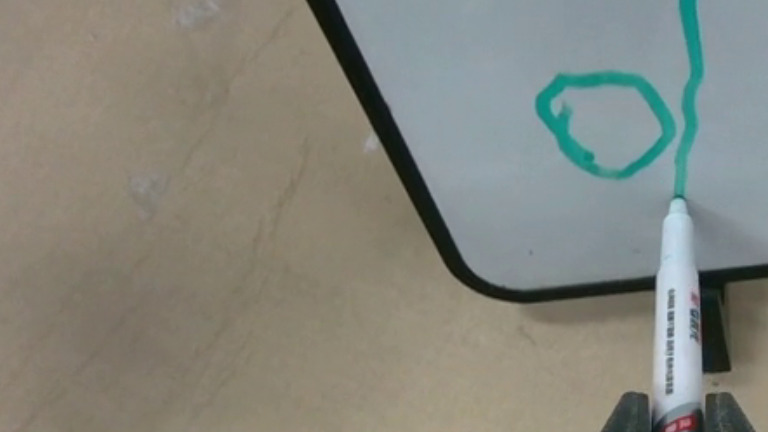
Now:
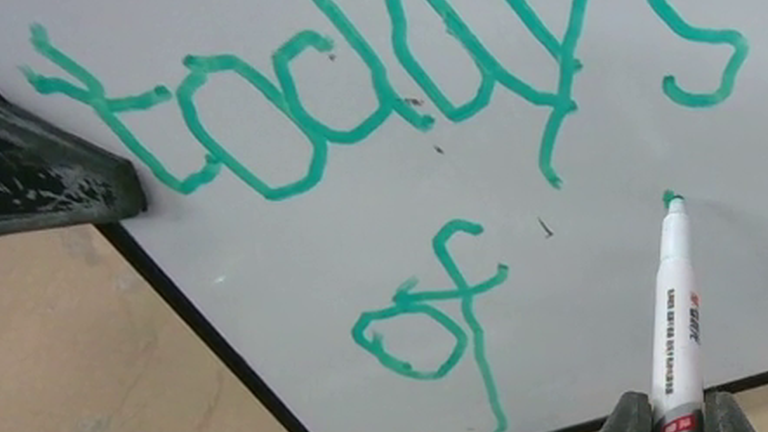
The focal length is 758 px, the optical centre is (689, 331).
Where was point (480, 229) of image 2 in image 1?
out of view
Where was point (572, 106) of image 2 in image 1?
out of view
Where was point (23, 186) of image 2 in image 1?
moved
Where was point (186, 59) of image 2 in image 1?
out of view
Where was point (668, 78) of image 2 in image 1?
out of view
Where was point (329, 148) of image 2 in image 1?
out of view
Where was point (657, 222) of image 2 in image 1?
out of view
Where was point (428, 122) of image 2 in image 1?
out of view
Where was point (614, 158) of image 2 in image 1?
out of view
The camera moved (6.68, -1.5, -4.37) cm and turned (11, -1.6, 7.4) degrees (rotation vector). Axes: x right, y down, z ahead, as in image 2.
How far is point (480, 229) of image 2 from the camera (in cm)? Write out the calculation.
Same point in image 1: out of view, so can't triangulate
Depth by eye ≈ 21.0 cm
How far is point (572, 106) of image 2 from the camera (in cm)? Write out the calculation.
Same point in image 1: out of view, so can't triangulate
Depth by eye ≈ 19.0 cm
